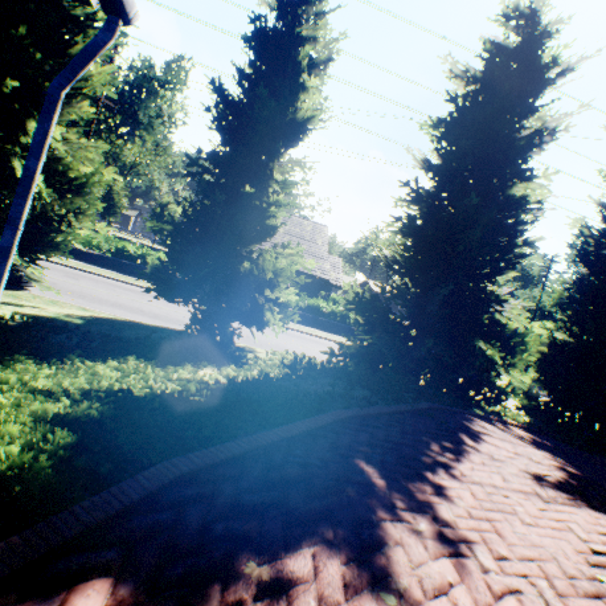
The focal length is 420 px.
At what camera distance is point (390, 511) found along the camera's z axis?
354 centimetres

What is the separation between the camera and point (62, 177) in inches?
332

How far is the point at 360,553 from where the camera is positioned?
290 centimetres

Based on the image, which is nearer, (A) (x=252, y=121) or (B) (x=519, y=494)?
(B) (x=519, y=494)

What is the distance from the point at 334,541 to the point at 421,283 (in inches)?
337

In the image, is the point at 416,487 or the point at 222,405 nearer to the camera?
the point at 416,487

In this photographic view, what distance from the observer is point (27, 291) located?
44.2 ft

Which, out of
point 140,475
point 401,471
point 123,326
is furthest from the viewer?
point 123,326

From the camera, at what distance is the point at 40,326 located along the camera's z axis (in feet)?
24.1

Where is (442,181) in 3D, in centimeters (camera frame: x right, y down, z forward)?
(365, -322, 1101)

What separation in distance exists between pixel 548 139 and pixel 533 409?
7455 mm

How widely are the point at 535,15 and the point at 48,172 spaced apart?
12.0m

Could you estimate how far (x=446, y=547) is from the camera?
129 inches

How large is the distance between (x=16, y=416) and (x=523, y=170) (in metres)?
10.7

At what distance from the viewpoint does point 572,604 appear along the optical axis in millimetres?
3106

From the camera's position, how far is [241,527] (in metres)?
2.79

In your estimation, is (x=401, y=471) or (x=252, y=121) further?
(x=252, y=121)

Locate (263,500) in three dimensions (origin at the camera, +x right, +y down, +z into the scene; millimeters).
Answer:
(-285, 1391, 3141)

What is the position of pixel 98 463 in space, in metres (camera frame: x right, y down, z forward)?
(-1.41, 1.09, 2.97)

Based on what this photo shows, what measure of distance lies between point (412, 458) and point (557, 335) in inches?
417

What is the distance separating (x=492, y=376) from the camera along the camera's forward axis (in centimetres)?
1123

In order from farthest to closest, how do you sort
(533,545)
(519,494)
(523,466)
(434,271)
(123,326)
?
(434,271), (123,326), (523,466), (519,494), (533,545)

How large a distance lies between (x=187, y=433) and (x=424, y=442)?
10.6ft
